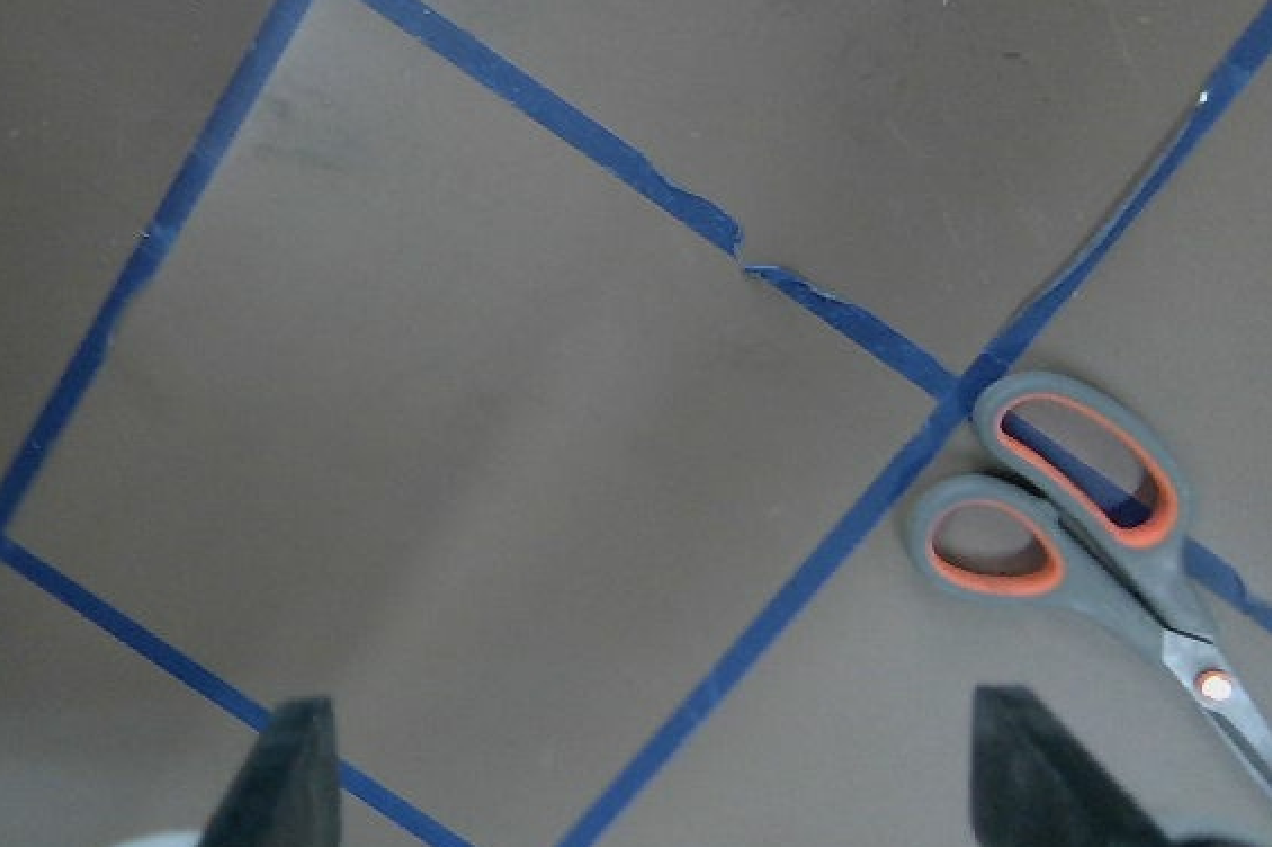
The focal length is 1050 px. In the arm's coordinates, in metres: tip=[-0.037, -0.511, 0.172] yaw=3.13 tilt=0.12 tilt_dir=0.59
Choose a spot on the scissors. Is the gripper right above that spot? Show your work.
Scissors: pixel (1102, 557)
Where the gripper would land: (668, 424)
Offset right in the picture ≈ 0.135 m
Offset up in the picture ≈ -0.042 m
Picture right, in the arm's axes = (cos(yaw), sin(yaw)) = (cos(3.13), sin(3.13)) = (-1.000, 0.012)
Picture up, in the arm's axes = (-sin(yaw), cos(yaw)) = (-0.012, -1.000)
Move = offset right · picture right + offset up · picture up = 0.135 · (-1.000, 0.012) + (-0.042) · (-0.012, -1.000) = (-0.134, 0.044) m
Target = tip + move = (-0.037, -0.511) + (-0.134, 0.044) = (-0.171, -0.467) m
Distance to move = √((-0.134)² + 0.044²) = 0.141 m
Lined up (within 0.02 m)? 0.141 ≥ 0.02, so no
